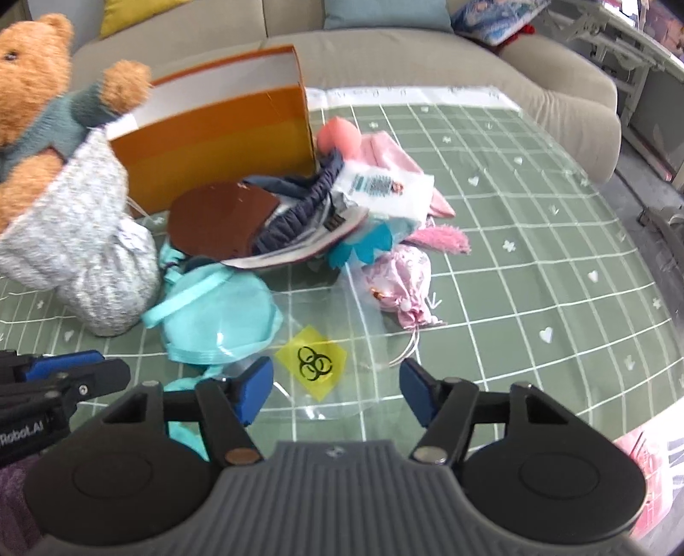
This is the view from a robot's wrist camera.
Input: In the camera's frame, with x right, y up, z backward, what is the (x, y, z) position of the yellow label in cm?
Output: (-1.5, -5.3, -22.6)
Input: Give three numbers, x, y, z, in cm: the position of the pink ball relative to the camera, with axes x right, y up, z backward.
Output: (0.4, 17.2, -32.9)
